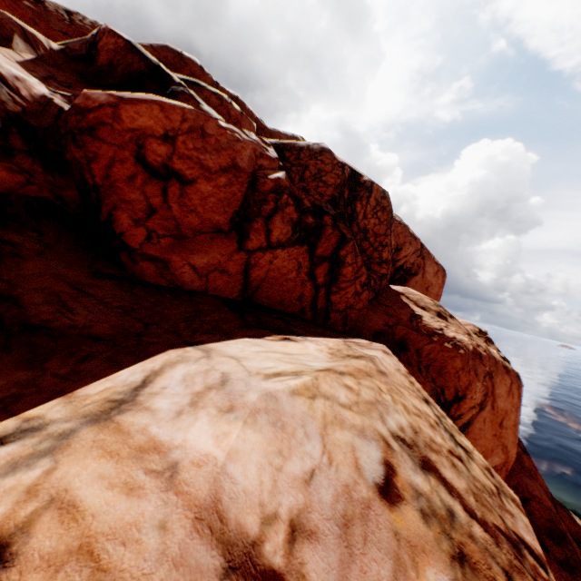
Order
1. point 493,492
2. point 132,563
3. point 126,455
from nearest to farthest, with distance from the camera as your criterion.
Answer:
point 132,563, point 126,455, point 493,492

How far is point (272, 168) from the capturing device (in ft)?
37.8

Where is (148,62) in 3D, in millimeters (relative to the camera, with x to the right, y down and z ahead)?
(-8016, -12882, 16391)

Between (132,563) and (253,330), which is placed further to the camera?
(253,330)

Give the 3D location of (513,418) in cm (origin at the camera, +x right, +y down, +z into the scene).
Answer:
(1556, 890, 2028)

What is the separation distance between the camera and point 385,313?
14.8m

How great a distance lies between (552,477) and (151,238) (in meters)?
50.1

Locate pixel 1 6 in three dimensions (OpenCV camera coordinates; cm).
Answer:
(-1793, -1759, 1802)

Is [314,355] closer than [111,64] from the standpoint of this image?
Yes

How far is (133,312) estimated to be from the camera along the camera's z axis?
21.6 ft

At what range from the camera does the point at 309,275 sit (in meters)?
11.7

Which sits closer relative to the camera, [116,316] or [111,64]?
[116,316]

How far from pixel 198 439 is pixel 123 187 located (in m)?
8.47

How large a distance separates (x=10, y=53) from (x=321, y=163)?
42.0ft

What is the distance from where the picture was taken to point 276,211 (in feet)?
34.8

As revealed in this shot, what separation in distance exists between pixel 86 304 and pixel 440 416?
7.63 m

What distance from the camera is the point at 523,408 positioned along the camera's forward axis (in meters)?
59.3

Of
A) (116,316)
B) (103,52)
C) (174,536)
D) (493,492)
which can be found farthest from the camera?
(103,52)

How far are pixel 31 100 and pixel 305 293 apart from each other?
11595 millimetres

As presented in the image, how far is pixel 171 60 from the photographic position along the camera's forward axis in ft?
70.7

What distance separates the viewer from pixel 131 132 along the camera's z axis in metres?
8.23

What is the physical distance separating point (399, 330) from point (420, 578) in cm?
1263

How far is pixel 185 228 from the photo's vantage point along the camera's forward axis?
9.54 metres
